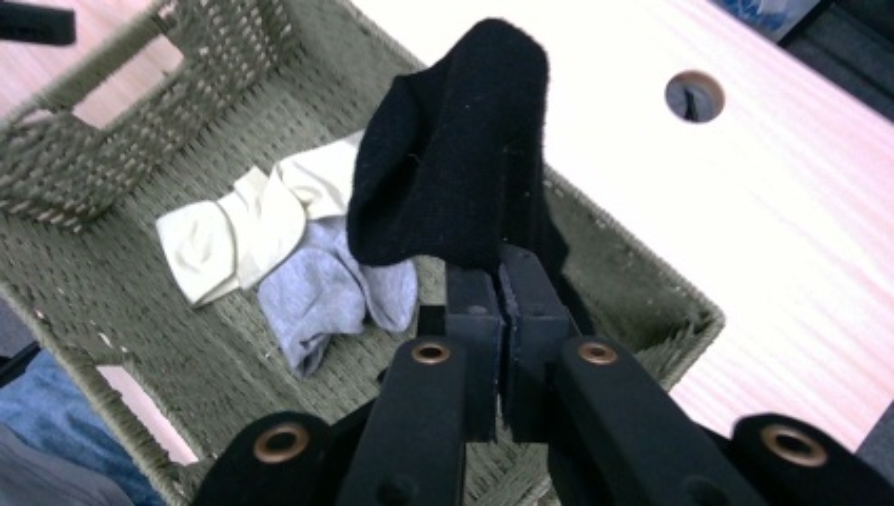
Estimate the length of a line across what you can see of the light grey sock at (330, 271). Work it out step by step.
Physical span ≈ 9.0 cm
Edges: (308, 224), (358, 331)
Apparent span = √((358 − 308)² + (331 − 224)²) = 118 px
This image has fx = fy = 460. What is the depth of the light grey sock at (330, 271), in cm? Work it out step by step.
Depth = focal length × physical span ÷ apparent span = 460 × 9.0 ÷ 118 = 35.1 cm
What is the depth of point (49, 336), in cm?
24.5
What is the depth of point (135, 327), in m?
0.330
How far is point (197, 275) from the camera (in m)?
0.352
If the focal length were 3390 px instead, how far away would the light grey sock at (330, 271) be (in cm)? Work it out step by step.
Depth = focal length × physical span ÷ apparent span = 3390 × 9.0 ÷ 118 = 258.6 cm
